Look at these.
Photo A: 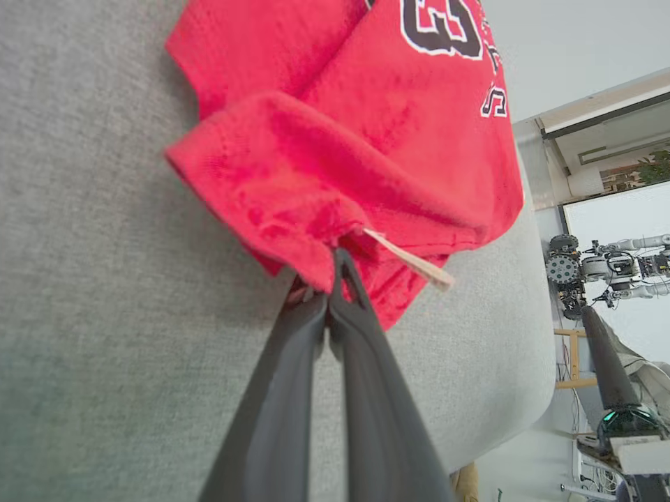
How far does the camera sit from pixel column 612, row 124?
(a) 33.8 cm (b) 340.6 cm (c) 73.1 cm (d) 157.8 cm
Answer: (b)
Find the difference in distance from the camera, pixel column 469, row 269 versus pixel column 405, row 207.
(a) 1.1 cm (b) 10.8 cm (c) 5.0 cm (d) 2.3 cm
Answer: (b)
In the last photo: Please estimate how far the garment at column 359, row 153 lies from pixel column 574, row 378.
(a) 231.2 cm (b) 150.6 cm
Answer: (a)
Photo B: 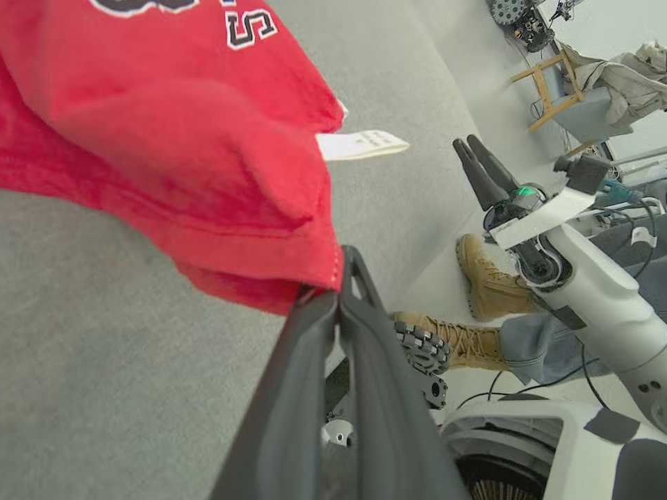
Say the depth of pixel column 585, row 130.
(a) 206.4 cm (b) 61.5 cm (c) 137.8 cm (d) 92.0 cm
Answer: (a)
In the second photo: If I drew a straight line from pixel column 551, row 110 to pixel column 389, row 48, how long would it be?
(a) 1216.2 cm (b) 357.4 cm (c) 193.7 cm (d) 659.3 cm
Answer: (c)
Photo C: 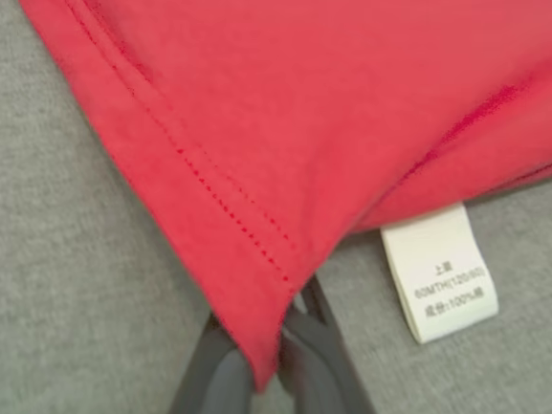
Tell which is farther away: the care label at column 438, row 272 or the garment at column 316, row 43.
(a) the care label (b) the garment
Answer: (b)
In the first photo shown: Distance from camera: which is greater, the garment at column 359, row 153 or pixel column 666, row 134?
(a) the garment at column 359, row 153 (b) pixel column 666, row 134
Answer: (b)
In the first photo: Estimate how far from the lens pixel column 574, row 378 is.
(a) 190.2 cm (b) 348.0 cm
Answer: (a)
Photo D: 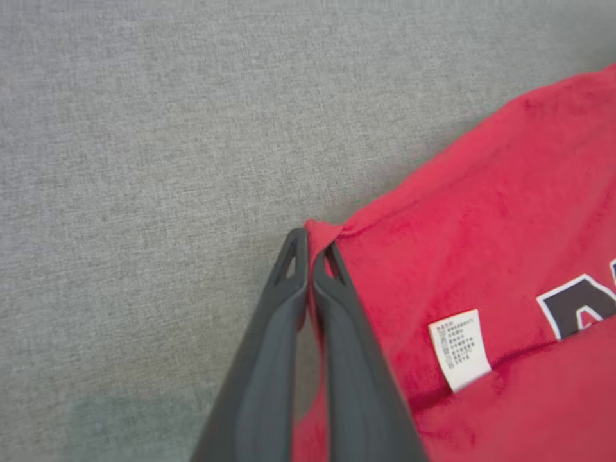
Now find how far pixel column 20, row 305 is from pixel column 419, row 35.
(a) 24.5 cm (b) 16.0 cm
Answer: (a)
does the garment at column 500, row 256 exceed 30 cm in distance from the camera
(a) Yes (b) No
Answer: (b)
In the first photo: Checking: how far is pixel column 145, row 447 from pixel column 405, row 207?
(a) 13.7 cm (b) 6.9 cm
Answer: (a)
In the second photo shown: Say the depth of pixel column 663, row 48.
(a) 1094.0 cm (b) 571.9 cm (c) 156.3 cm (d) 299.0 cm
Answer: (c)
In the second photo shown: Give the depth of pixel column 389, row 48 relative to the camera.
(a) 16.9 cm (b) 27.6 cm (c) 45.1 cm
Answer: (c)
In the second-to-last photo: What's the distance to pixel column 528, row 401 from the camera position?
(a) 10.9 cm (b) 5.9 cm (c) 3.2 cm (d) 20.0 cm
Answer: (a)
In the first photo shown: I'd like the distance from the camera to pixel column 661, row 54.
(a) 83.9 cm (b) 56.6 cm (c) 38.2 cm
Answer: (a)
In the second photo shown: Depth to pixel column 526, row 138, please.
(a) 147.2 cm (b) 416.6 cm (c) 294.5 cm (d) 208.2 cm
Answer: (d)
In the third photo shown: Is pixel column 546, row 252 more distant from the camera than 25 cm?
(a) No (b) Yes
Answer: (a)
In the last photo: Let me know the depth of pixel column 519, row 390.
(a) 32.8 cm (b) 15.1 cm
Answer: (b)
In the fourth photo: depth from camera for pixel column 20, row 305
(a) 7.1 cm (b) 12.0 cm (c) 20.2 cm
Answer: (b)
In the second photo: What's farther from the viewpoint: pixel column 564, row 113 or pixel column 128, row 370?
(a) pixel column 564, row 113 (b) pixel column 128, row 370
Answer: (a)
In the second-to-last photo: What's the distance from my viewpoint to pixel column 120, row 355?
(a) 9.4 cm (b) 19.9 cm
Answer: (a)
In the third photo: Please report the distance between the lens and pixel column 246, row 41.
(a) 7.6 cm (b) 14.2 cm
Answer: (b)
